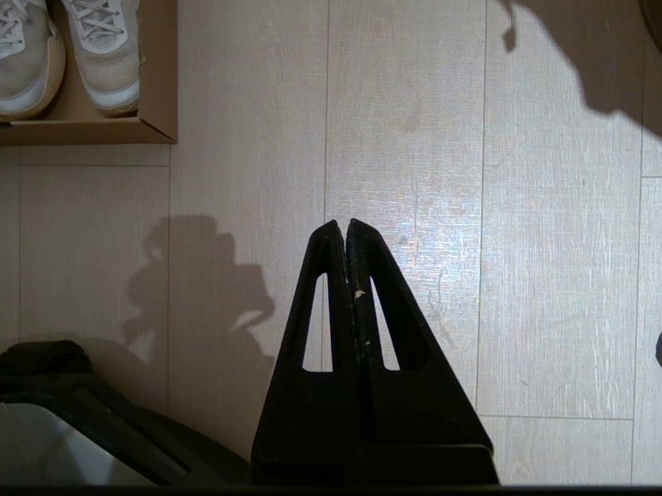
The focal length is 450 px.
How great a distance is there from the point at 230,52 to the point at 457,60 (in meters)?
0.29

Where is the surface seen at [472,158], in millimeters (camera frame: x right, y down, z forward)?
(180, -115, 581)

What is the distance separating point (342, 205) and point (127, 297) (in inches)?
12.27

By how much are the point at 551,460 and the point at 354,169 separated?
464 mm

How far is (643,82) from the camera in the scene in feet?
1.90

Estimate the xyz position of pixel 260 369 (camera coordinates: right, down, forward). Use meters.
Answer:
(-0.096, 0.163, 0.589)

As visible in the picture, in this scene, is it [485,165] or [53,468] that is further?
[485,165]

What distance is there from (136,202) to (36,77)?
18.8cm

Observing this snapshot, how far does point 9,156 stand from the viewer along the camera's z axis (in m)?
0.57

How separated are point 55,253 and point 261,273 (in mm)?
280

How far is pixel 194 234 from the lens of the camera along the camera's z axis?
58.0 cm

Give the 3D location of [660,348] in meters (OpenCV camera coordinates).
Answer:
(0.425, 0.130, 0.594)

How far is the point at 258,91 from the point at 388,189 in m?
0.21

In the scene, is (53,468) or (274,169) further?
(274,169)

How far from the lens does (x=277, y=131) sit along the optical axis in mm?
576

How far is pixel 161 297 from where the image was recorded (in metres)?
0.58

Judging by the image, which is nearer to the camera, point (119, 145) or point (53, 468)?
point (53, 468)

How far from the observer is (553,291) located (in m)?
0.59

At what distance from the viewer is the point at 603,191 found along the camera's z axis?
1.922ft

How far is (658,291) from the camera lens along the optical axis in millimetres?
591

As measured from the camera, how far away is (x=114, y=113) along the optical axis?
531mm
